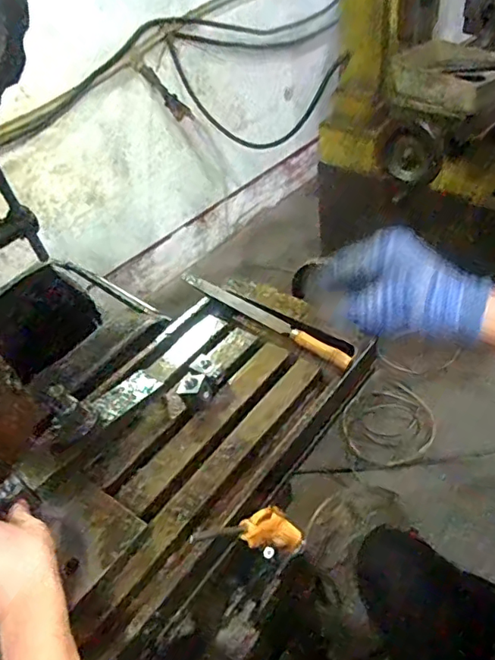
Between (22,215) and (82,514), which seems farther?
(82,514)

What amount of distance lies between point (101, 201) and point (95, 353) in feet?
4.382

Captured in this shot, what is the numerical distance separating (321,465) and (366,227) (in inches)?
40.38

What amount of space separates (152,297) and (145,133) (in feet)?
2.197

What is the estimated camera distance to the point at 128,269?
2.148m

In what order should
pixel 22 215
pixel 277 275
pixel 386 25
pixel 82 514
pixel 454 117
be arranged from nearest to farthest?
pixel 22 215 → pixel 82 514 → pixel 454 117 → pixel 386 25 → pixel 277 275

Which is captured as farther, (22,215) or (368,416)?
(368,416)

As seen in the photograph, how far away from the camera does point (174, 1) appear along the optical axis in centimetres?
209.4

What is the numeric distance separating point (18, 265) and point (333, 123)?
111.5 centimetres

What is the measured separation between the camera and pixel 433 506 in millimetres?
1412

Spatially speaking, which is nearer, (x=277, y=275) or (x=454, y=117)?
(x=454, y=117)

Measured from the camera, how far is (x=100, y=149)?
1.786 metres

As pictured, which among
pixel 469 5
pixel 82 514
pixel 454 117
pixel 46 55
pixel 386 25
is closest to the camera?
pixel 82 514

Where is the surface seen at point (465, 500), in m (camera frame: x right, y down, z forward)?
(0.621, 0.486, 1.407)

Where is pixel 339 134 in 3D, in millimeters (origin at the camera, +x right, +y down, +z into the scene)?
(313, -657, 1758)

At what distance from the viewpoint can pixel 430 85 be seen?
1.142 metres

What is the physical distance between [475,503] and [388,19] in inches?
59.51

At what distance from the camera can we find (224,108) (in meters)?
2.214

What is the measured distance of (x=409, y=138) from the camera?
3.739ft

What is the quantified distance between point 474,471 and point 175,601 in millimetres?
1175

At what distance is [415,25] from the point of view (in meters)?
1.711

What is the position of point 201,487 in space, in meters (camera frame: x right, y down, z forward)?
(-0.046, 0.159, 0.517)

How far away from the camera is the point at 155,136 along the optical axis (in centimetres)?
195.4
